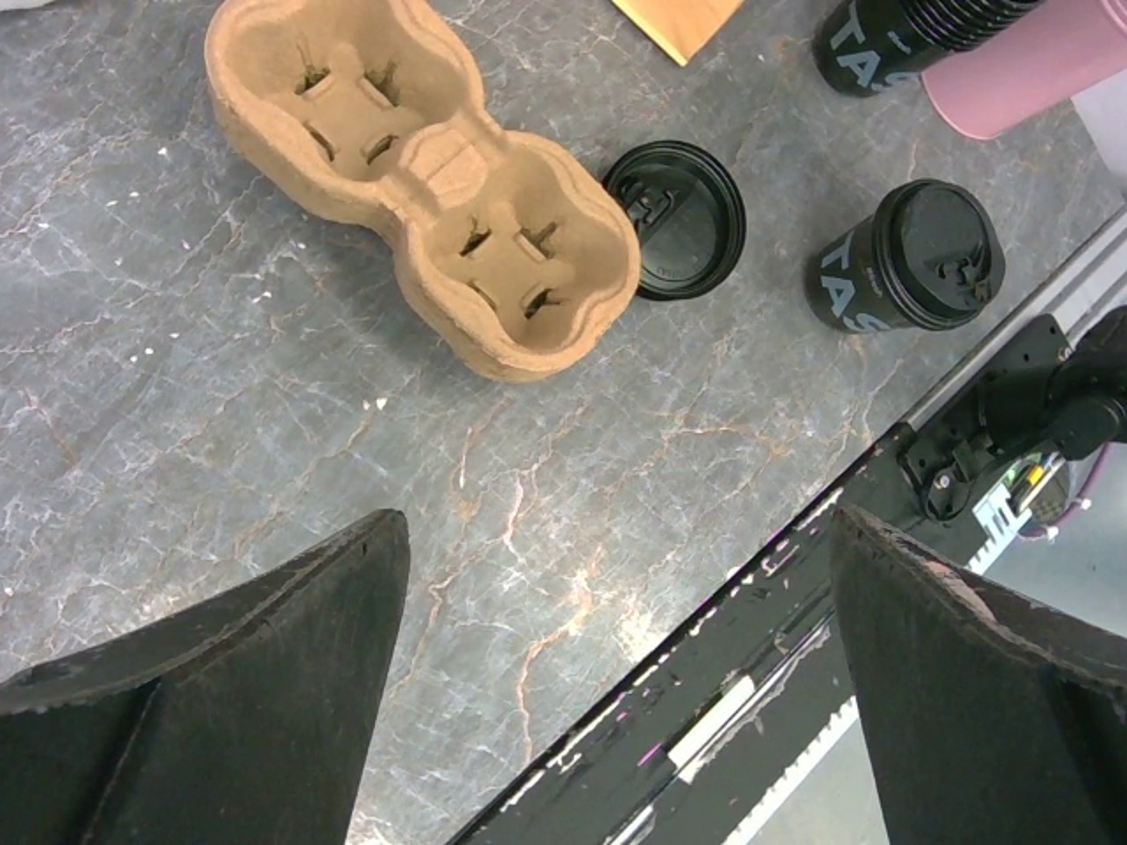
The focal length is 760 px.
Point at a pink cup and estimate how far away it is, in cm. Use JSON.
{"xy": [1076, 39], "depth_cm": 49.3}
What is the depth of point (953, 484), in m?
0.549
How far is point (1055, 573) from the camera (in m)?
0.593
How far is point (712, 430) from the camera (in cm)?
48.5
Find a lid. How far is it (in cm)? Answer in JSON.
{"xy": [671, 185], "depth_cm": 45.7}
